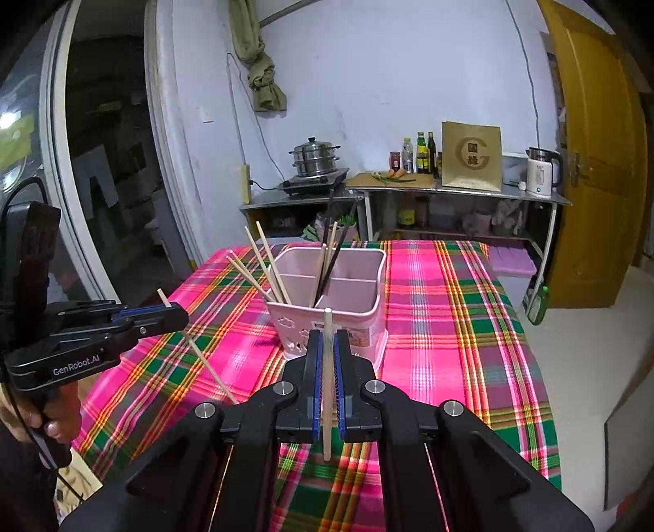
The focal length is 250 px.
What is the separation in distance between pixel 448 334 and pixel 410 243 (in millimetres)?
334

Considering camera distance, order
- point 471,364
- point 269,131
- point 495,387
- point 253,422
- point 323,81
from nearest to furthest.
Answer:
1. point 253,422
2. point 495,387
3. point 471,364
4. point 323,81
5. point 269,131

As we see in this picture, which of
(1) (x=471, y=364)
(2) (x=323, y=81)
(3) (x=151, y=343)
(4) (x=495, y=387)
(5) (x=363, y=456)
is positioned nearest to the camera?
(5) (x=363, y=456)

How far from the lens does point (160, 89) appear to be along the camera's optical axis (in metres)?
0.795

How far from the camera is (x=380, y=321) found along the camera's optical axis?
314mm

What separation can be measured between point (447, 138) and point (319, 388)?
1182 mm

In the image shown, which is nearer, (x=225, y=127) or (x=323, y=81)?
(x=225, y=127)

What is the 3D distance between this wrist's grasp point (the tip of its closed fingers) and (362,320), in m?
0.144

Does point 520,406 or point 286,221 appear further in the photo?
point 286,221

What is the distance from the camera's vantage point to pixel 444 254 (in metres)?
0.554

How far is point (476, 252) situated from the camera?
538 mm

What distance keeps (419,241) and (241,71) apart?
5.090ft

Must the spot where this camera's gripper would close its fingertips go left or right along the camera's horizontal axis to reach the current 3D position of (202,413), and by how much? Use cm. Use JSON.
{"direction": "left", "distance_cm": 3.9}

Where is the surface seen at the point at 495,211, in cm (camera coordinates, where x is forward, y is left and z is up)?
(121.8, -101.4, 37.5)

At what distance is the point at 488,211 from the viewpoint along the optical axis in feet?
4.151

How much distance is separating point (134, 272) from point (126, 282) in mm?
199

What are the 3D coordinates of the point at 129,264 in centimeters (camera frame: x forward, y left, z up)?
(253.7, 254.2, 13.1)

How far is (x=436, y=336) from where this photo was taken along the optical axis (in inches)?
13.72

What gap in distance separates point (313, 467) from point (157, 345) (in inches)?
15.48

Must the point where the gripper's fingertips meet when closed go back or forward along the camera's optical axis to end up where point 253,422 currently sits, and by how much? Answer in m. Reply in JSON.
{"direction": "back", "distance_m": 0.068}

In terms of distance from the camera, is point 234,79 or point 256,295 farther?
point 234,79

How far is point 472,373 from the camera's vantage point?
0.903 feet

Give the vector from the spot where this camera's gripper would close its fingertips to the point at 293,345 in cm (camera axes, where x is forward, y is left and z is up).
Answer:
(21.7, 4.6, -6.3)

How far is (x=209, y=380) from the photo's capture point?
33.8cm

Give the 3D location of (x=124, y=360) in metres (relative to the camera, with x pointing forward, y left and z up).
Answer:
(0.381, 0.425, -0.181)

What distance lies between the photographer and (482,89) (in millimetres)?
963

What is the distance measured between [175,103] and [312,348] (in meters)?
1.379
